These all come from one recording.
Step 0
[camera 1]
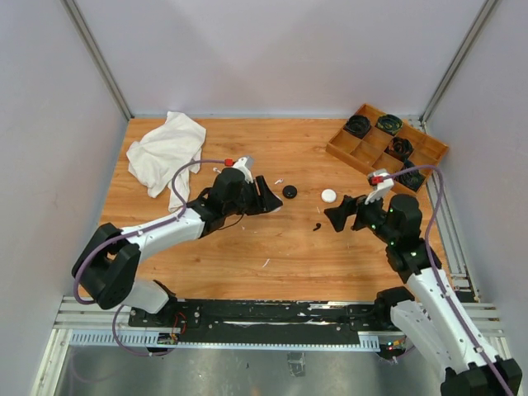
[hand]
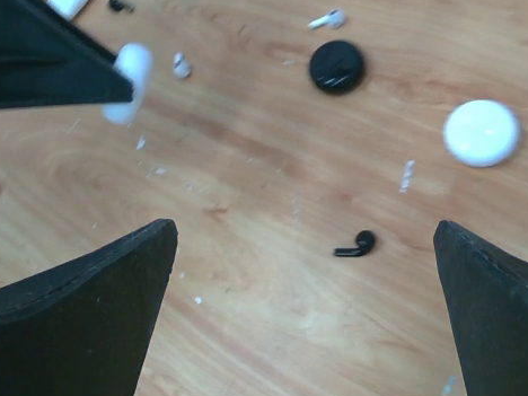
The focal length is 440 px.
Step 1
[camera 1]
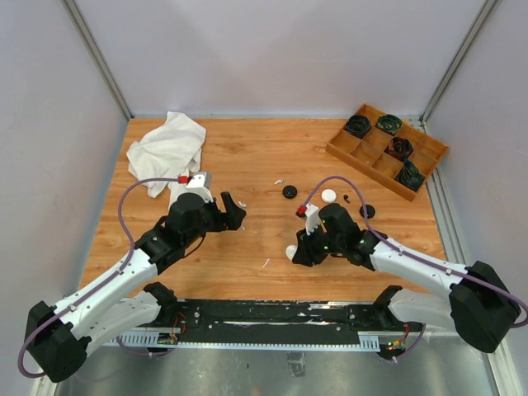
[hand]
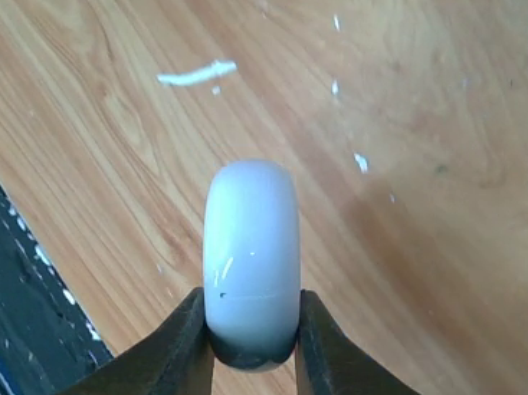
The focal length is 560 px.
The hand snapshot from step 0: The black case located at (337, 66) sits 35.7 centimetres from the camera.
